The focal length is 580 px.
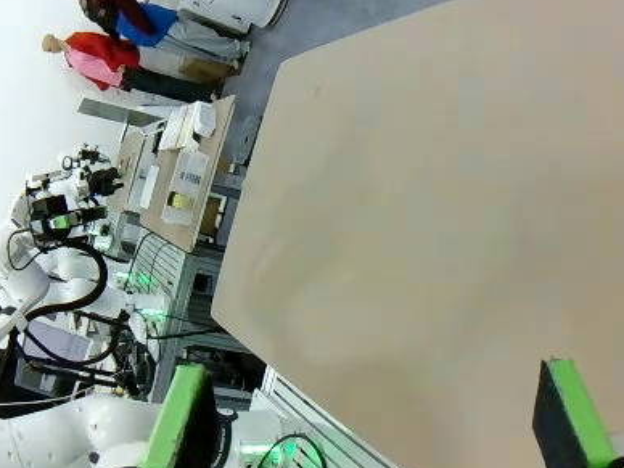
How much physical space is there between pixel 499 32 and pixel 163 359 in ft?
5.968

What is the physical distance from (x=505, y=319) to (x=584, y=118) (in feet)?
0.695

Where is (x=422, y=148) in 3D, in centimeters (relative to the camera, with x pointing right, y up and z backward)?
(14.1, 11.0, -73.5)

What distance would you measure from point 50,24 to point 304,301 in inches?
165.16

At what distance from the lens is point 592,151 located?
0.496 m

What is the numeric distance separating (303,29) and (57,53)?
199.8 centimetres

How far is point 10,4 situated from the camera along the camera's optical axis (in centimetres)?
393.4

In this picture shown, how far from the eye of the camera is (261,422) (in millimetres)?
1124

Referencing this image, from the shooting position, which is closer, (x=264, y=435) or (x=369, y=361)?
(x=369, y=361)

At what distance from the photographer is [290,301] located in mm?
956

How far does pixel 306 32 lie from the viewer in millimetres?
3722

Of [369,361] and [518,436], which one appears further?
[369,361]

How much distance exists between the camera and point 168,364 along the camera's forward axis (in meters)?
2.138

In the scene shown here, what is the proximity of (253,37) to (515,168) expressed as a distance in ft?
14.685

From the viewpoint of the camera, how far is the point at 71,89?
426.2 centimetres

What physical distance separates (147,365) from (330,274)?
157.0cm

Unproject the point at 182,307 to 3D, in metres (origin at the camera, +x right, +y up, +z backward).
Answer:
(-0.496, -0.283, -2.180)

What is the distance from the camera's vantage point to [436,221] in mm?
679

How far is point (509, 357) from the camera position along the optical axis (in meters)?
0.529

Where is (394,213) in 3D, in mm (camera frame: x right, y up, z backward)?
(108, 27, -758)

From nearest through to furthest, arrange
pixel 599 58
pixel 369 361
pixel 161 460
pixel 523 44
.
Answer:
pixel 161 460, pixel 599 58, pixel 523 44, pixel 369 361

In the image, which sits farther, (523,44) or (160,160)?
(160,160)

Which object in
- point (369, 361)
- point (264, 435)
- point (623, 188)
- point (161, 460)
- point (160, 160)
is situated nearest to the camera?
point (161, 460)
